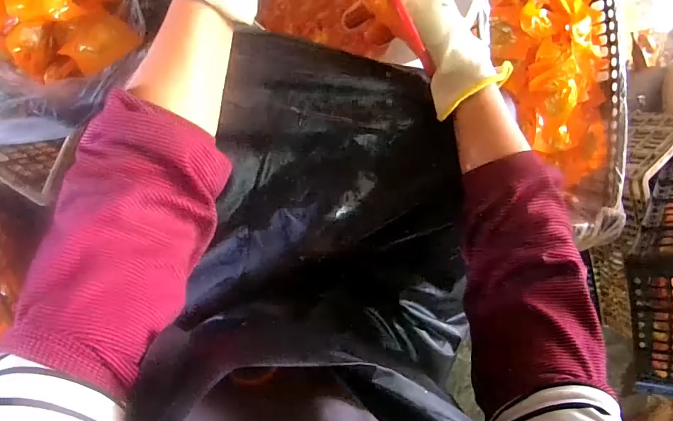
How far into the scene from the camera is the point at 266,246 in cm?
36.8

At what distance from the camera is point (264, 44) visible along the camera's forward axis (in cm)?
33.4

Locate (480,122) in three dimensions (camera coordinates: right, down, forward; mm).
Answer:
(118, -67, 333)

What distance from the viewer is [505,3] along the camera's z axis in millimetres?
608

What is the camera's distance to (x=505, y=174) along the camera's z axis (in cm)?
31.9

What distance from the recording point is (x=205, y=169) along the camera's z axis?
0.900ft

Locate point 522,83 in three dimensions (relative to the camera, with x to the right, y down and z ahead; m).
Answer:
(0.310, -0.194, 0.644)

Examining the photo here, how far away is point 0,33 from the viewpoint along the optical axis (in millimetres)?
421

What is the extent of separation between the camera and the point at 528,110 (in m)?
0.66

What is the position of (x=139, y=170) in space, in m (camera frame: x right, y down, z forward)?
(-0.119, -0.024, 0.247)

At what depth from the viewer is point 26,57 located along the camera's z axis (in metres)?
0.43

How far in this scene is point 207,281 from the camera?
36.1 cm
